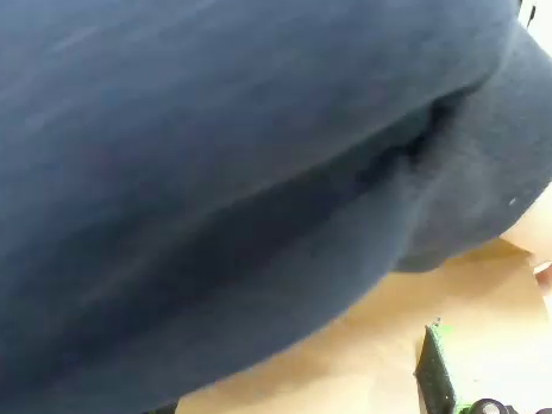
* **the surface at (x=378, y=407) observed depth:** 23.2 cm
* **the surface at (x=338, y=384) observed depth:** 24.3 cm
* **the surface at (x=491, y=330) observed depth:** 26.1 cm
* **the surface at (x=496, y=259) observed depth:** 29.9 cm
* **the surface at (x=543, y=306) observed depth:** 27.0 cm
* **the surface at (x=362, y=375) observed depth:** 24.6 cm
